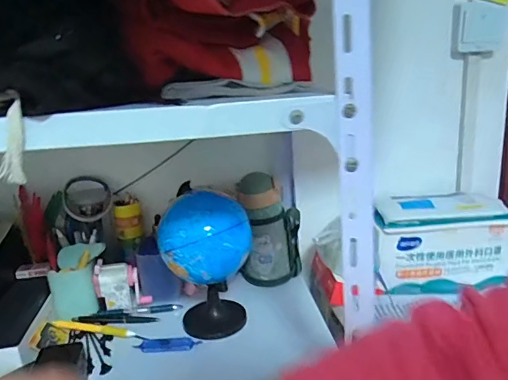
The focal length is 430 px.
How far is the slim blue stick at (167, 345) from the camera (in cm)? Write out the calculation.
Opposite edges: (134, 346), (198, 344)
Actual span: about 9.2 cm
Span in pixels = sqrt((198 - 134)^2 + (346 - 344)^2) = 64 px
Distance = focal length * actual span / span in pixels = 430 * 9.2 / 64 = 61.8 cm
